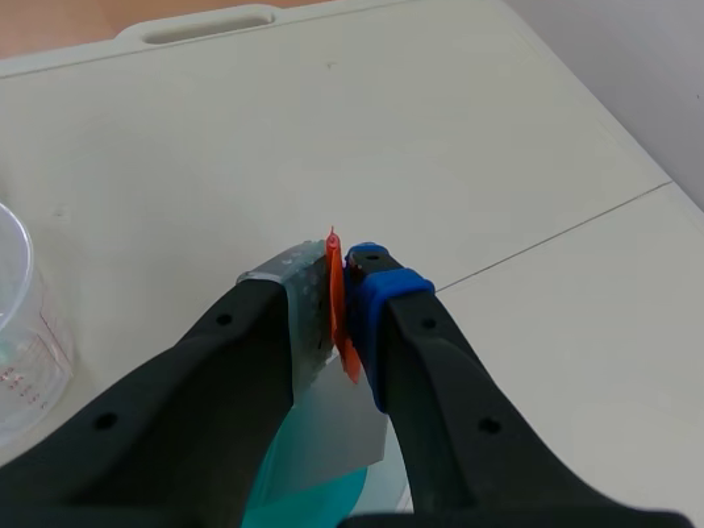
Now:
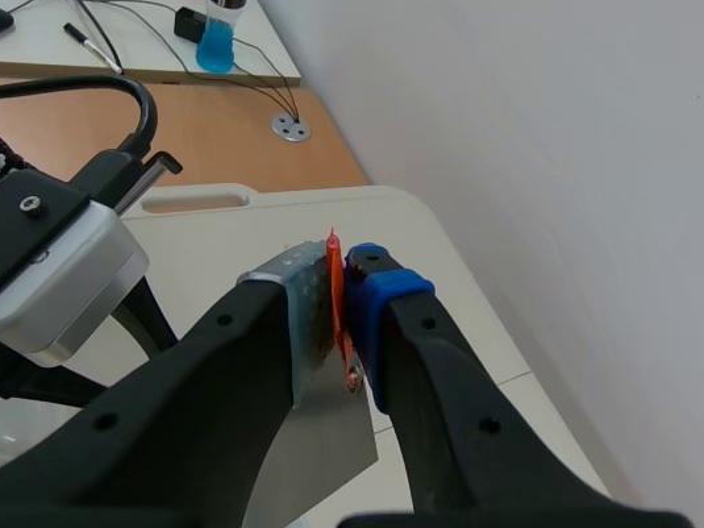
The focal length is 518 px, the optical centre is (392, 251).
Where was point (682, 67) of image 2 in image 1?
out of view
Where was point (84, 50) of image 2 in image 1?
out of view
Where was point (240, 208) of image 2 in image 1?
[262, 27]
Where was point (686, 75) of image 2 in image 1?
out of view
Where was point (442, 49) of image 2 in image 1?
out of view
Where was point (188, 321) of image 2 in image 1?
[216, 163]
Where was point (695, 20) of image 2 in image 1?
out of view
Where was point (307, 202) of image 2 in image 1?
[345, 11]
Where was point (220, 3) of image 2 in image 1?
out of view
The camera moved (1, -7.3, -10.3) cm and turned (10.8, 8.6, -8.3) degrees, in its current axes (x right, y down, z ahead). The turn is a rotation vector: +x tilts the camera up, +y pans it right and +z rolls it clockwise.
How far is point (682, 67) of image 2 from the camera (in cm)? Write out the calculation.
In image 1: out of view, so can't triangulate
Estimated depth ~ 50.8 cm
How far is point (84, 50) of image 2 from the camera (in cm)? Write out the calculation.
In image 1: out of view, so can't triangulate
Estimated depth ~ 85.7 cm
